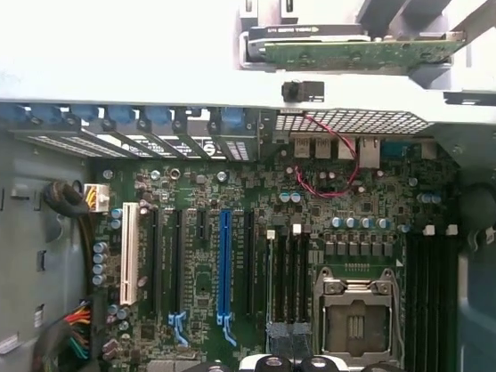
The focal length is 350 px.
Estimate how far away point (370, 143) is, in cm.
28.7
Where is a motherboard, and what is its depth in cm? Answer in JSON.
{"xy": [223, 263], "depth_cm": 30.2}
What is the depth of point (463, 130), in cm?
22.9
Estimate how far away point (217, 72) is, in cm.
16.3
